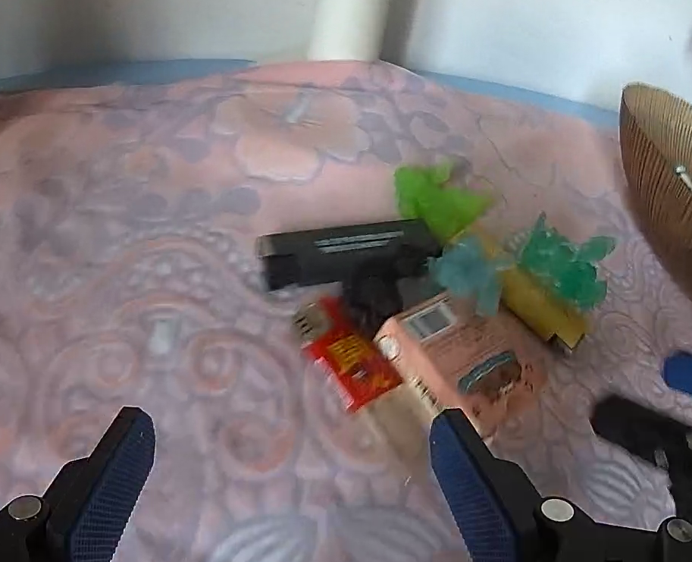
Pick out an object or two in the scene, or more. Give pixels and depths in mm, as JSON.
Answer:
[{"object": "pink patterned cloth", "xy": [6, 363], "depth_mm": 137}, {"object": "black bar", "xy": [347, 249], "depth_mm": 190}, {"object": "pink box", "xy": [461, 356], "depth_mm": 158}, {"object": "red packet", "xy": [355, 367], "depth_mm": 158}]

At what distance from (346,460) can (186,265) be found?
0.331 ft

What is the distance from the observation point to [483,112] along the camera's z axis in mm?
291

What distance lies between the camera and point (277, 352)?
16.6 cm

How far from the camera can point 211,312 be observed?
0.172m

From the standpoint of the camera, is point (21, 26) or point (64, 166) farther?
point (21, 26)

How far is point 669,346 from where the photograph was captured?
207 mm

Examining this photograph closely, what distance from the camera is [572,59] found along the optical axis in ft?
1.258

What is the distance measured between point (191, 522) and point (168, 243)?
116 mm

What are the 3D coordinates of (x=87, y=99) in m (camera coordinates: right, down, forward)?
(-0.156, -0.115, 0.240)

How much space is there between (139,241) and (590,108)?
46.2cm

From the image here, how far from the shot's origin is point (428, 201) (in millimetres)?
217

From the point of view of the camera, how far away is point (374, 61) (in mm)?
287

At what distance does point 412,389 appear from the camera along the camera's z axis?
159 mm

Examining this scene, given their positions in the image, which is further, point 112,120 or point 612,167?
point 612,167

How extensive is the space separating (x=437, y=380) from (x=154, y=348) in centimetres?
10.0

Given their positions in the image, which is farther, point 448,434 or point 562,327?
point 562,327

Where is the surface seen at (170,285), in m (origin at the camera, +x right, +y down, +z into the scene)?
(-0.069, 0.002, 0.175)
